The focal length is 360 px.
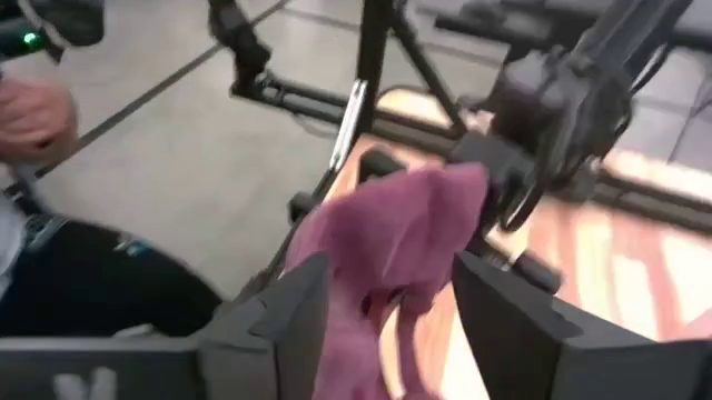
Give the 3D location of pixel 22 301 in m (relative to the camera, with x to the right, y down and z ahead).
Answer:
(-0.602, 0.179, 0.644)

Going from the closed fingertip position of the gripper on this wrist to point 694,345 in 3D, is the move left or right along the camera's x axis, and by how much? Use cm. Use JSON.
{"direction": "right", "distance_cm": 2.5}

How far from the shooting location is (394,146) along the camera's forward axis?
26.29 inches

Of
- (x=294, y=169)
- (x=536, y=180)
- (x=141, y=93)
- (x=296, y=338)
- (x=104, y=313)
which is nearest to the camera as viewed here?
(x=296, y=338)

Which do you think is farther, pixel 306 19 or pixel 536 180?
pixel 306 19

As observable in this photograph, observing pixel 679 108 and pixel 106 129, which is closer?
pixel 106 129

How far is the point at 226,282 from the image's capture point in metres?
1.40

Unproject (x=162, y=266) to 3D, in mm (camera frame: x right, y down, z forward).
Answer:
(-443, 146, 820)

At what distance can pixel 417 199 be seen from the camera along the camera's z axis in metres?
0.18

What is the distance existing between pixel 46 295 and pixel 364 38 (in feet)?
2.41

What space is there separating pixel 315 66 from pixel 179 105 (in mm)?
912

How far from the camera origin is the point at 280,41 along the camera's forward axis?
2.64 meters

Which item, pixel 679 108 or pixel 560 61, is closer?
pixel 560 61

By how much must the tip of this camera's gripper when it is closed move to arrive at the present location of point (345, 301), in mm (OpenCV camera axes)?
(-16, 30, 66)

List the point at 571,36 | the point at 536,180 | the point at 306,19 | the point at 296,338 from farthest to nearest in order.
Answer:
the point at 306,19
the point at 571,36
the point at 536,180
the point at 296,338

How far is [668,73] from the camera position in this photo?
9.182ft

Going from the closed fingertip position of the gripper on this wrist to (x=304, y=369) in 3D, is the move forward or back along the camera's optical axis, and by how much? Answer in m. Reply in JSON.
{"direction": "back", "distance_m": 0.032}

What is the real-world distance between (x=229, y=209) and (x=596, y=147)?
1435mm

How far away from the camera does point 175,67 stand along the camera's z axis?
2328 millimetres

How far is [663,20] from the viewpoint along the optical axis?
319 mm

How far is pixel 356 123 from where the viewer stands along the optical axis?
0.63 metres

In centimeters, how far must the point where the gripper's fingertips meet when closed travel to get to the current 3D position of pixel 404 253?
8.7

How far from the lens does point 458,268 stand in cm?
10.0

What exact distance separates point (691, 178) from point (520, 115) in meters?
0.63

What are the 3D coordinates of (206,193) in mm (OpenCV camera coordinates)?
(-697, -39, 1667)

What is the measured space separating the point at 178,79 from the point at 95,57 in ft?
2.03

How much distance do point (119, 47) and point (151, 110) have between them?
2.659ft
